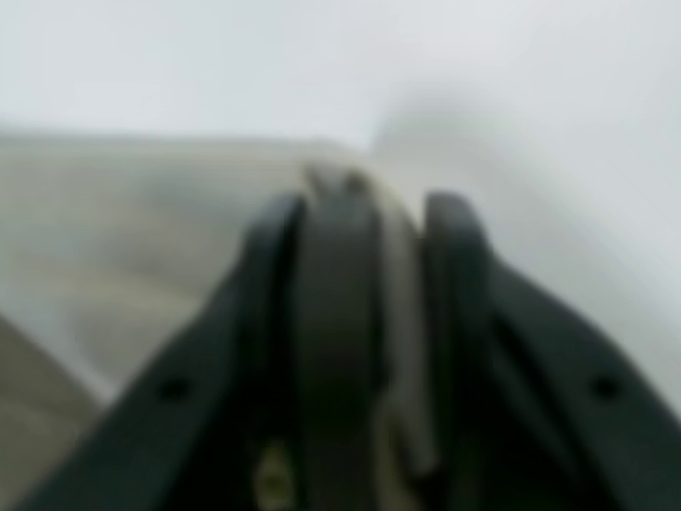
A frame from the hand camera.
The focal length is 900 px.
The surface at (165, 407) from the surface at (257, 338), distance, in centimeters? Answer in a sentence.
The surface at (165, 407) and the surface at (257, 338) are 1.3 centimeters apart.

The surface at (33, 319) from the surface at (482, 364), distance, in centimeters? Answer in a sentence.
The surface at (33, 319) and the surface at (482, 364) are 7.6 centimeters apart.

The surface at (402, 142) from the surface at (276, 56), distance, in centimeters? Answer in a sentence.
The surface at (402, 142) and the surface at (276, 56) are 2.3 centimeters apart.

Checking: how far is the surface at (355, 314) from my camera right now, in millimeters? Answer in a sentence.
The surface at (355, 314) sits 90 millimeters from the camera.

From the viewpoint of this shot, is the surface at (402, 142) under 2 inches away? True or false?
false

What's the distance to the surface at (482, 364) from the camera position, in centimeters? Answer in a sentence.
From the viewpoint of this photo, the surface at (482, 364) is 8.8 centimeters away.

